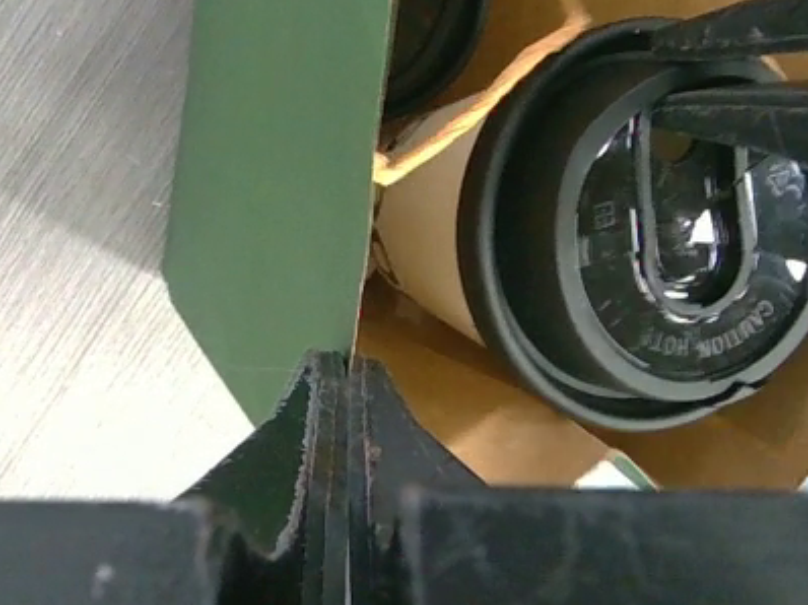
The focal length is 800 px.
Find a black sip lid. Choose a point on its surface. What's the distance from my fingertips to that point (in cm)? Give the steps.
Where the fingertips would meet: at (339, 368), depth ≈ 14.9 cm
Black sip lid: at (650, 266), depth ≈ 15.6 cm
Ahead = object depth - fingertip depth = 15.6 - 14.9 = 0.7 cm
Right of the fingertips ≈ 6.1 cm
Down from the fingertips ≈ -1.9 cm
Straight-line distance = √(ahead² + right² + down²) = √(0.7² + 6.1² + (-1.9)²) = 6.4 cm
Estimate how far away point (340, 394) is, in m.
0.12
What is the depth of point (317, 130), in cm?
15.0
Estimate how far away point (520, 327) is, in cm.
16.4
